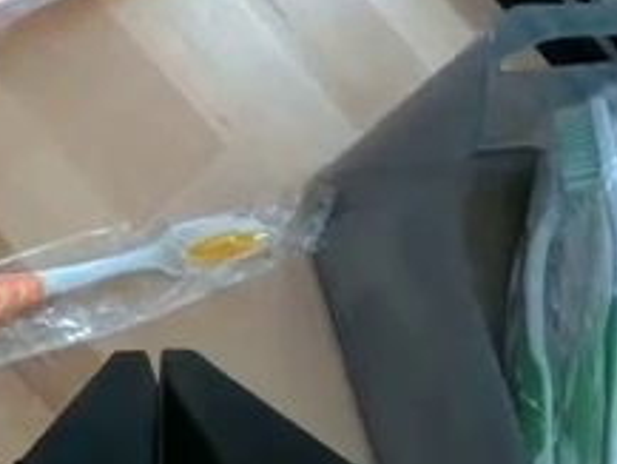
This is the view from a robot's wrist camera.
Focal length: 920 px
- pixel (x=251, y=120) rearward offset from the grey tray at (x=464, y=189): 0.04 m
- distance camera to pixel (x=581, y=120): 0.30 m
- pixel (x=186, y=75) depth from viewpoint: 0.27 m
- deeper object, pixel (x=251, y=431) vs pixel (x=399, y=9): Pixel (x=399, y=9)
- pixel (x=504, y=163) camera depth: 0.33 m
